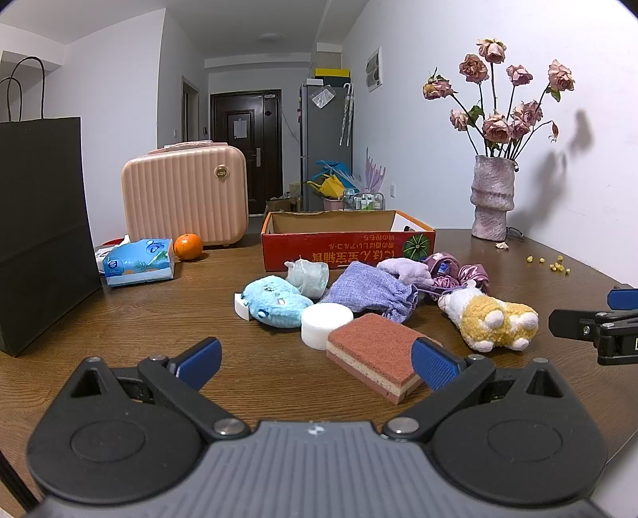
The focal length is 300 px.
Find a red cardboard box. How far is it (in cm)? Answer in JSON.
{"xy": [337, 238], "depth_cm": 51.9}
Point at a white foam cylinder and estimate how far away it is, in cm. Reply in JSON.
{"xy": [319, 319], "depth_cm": 32.2}
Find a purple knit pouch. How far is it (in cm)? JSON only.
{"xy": [362, 288], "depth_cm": 38.2}
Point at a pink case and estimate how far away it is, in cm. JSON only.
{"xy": [189, 187], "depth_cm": 60.7}
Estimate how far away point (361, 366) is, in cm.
26.0
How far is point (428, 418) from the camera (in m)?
0.06
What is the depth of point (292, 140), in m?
4.59
